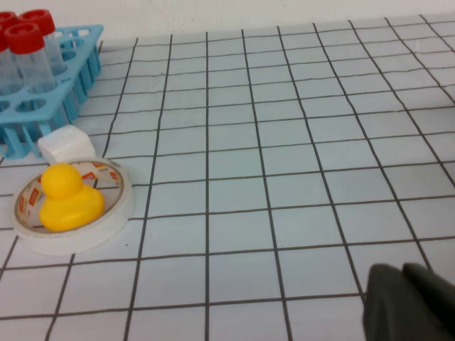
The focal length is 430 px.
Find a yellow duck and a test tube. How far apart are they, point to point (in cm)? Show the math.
Yellow duck: at (73, 204), depth ~ 29.4 cm
Test tube: at (24, 37), depth ~ 33.2 cm
Gap in the image plane ~ 13.6 cm
Depth gap = 33.2 - 29.4 = 3.8 cm
Distance = sqrt(gap in the image plane**2 + depth gap**2) = sqrt(13.6**2 + 3.8**2) = 14.1 cm
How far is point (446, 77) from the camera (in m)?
0.43
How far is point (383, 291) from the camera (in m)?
0.10
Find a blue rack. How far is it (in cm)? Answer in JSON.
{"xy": [29, 115], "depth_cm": 33.4}
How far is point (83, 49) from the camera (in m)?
0.43
